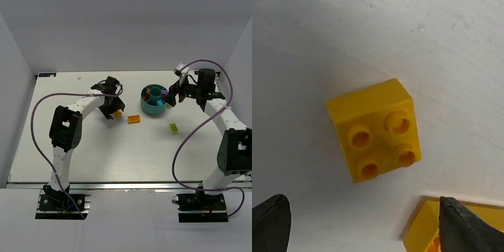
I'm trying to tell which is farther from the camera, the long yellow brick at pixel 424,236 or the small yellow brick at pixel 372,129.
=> The more distant is the long yellow brick.
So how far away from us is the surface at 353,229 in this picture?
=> It's about 19.6 cm away.
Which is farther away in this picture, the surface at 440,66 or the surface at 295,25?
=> The surface at 440,66 sits farther back.
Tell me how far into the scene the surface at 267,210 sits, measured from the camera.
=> Roughly 12.2 cm.
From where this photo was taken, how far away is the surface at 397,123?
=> 14.6 cm, roughly.
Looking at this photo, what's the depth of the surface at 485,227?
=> Around 10.4 cm.
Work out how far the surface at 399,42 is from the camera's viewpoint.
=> Close to 15.1 cm.
